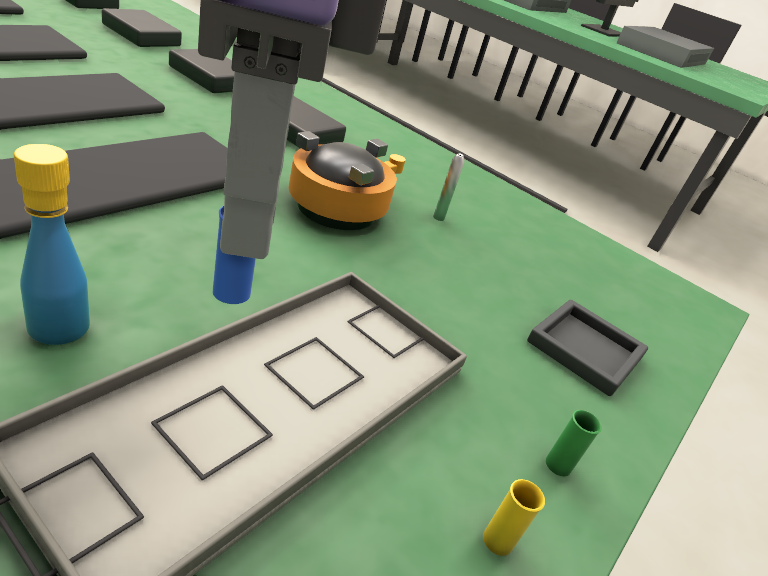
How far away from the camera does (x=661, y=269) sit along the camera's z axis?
82.3 centimetres

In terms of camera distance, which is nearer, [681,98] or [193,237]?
[193,237]

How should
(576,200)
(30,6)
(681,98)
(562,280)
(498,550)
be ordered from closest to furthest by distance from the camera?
(498,550), (562,280), (30,6), (681,98), (576,200)

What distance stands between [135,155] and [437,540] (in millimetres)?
555

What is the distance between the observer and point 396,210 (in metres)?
0.769

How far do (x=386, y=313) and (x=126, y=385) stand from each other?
0.245 meters

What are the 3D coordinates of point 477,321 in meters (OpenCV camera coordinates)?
(0.099, 0.035, 0.608)

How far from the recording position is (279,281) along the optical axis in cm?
58.0

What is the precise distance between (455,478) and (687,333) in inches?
16.39

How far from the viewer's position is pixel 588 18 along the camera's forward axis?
327.4 centimetres

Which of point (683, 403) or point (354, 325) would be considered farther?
point (683, 403)

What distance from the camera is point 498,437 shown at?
481mm

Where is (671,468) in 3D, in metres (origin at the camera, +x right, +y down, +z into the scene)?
(0.787, 0.494, 1.573)

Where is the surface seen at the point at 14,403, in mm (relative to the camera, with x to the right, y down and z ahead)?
(-254, 79, 395)

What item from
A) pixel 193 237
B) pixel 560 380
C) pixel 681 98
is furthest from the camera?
pixel 681 98

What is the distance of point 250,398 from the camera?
43.9 cm

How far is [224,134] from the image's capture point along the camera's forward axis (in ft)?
2.720

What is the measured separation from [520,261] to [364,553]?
1.515 ft

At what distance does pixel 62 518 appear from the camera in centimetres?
33.4

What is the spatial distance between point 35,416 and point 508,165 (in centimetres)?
305.0

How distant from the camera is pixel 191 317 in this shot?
50.7 cm

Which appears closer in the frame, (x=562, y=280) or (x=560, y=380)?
(x=560, y=380)

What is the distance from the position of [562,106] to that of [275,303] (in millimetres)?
4224
